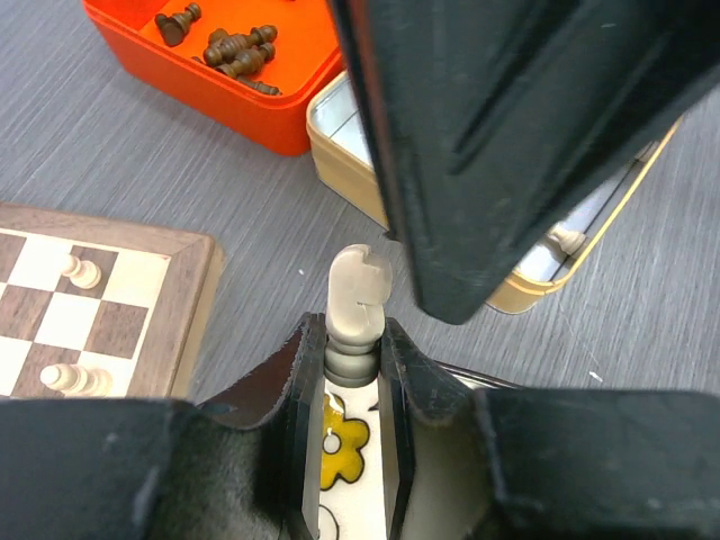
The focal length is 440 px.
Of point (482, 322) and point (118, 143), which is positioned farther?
point (118, 143)

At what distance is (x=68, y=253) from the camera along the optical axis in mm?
243

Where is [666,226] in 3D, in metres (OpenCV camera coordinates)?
(0.211, -0.032, 0.302)

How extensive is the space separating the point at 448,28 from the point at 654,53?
32 millimetres

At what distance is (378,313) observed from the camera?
0.12m

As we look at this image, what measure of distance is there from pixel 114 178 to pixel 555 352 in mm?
323

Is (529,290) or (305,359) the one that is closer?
(305,359)

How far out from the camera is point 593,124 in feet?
0.25

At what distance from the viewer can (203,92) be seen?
30.3 cm

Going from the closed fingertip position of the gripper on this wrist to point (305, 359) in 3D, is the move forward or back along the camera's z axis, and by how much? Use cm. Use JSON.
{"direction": "back", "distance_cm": 4.7}

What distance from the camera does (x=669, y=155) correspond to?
0.32 meters

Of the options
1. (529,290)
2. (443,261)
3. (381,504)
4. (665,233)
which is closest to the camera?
(381,504)

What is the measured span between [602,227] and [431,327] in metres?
0.11

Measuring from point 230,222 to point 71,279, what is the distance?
100mm

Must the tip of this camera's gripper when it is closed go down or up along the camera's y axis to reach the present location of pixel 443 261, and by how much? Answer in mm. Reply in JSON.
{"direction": "up", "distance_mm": 20}

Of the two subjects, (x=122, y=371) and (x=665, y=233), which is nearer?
(x=122, y=371)

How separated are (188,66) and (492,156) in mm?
270

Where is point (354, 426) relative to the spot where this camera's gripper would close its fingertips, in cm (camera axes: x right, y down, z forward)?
(0.0, 6.8, 9.8)

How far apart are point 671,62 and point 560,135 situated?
18mm

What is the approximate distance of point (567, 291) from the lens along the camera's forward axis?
11.25 inches

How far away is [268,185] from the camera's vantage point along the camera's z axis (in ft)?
1.02

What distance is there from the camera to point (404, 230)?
0.09 m

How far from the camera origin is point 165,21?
34.4 centimetres

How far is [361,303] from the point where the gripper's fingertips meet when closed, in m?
0.04

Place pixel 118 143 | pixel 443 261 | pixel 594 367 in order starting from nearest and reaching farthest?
pixel 443 261 → pixel 594 367 → pixel 118 143

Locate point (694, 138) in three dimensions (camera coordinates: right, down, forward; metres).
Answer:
(0.249, -0.099, 0.325)

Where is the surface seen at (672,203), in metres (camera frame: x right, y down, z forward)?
(0.219, -0.049, 0.308)
